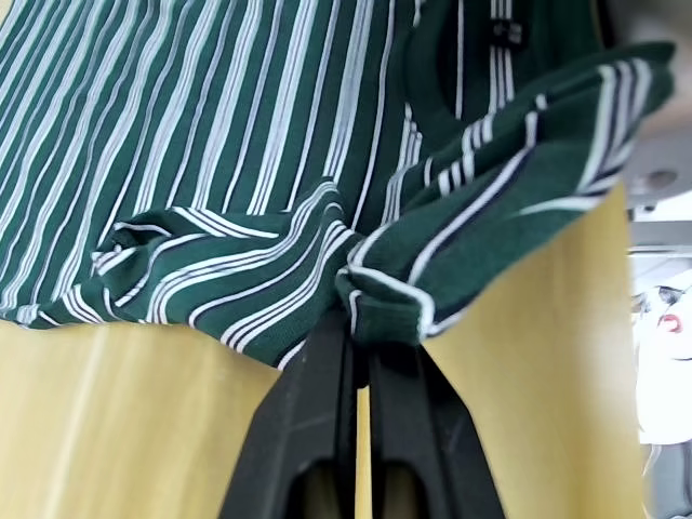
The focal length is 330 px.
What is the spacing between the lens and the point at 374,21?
201 millimetres

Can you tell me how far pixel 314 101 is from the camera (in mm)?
191

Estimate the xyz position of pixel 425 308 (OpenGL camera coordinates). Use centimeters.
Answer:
(1.5, -0.5, -6.4)

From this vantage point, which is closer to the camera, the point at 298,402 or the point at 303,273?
the point at 298,402

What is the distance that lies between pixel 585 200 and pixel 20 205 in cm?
32.0

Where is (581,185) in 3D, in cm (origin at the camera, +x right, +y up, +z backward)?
(5.0, 2.1, -7.1)

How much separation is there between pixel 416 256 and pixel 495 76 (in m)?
0.145

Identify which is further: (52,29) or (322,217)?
(52,29)

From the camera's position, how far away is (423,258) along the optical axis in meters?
0.066

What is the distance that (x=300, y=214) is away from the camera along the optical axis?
15.3cm

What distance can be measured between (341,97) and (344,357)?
15.8 centimetres

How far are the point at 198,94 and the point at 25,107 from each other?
15.8 cm

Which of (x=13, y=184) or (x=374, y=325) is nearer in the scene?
(x=374, y=325)

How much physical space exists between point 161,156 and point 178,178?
0.077ft

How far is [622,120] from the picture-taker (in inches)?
2.88

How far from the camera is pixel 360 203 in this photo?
0.493 ft

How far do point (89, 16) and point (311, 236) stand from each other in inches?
12.27

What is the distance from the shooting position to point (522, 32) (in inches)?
6.43

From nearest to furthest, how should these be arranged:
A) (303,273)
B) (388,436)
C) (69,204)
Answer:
(388,436)
(303,273)
(69,204)

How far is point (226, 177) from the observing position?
192 mm

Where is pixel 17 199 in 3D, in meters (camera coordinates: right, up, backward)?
(-0.232, 0.057, -0.225)

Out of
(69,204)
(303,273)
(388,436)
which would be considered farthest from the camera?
(69,204)

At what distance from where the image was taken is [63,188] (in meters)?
0.219
